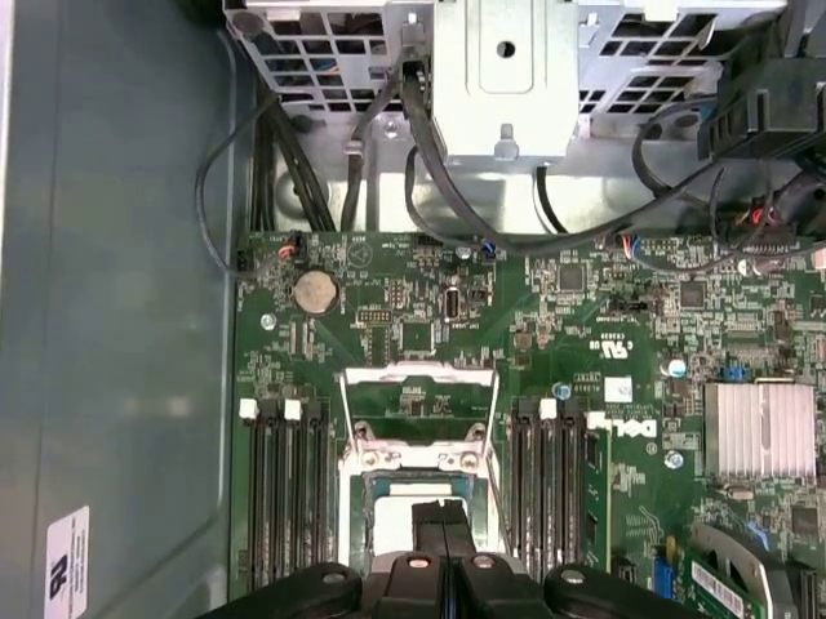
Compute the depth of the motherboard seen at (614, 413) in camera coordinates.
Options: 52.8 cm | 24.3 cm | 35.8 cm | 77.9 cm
24.3 cm
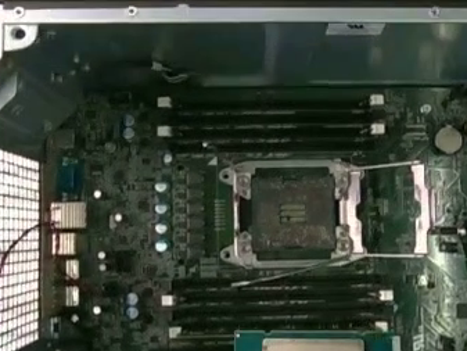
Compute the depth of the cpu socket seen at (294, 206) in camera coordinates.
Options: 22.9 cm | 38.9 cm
38.9 cm
